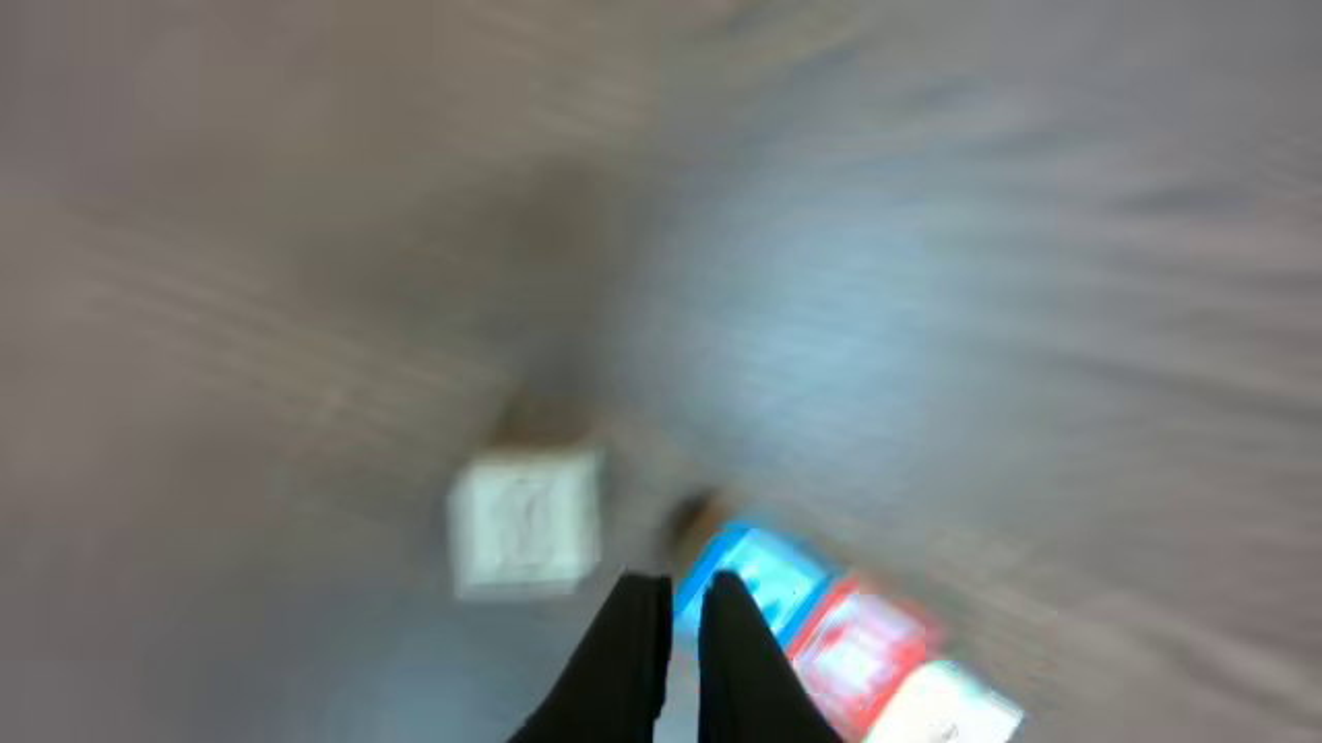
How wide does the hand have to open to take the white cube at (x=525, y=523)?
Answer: 43 millimeters
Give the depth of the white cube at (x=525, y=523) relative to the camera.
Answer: 188 millimeters
